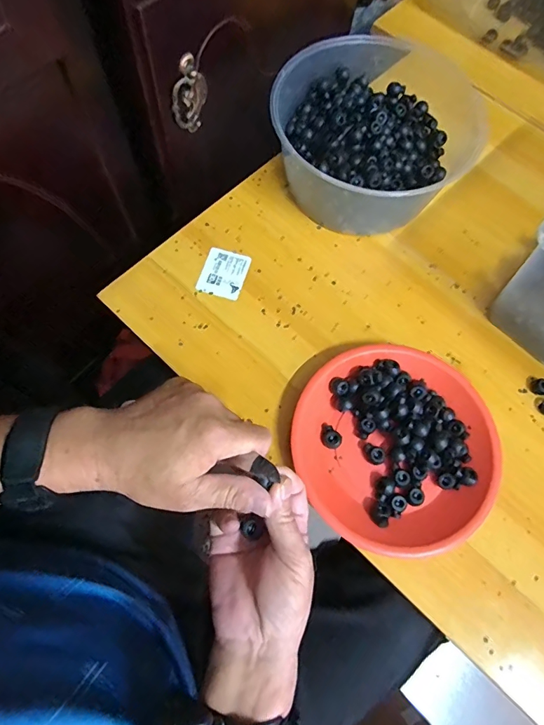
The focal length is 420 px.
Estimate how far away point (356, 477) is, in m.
0.40
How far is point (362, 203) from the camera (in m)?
0.46
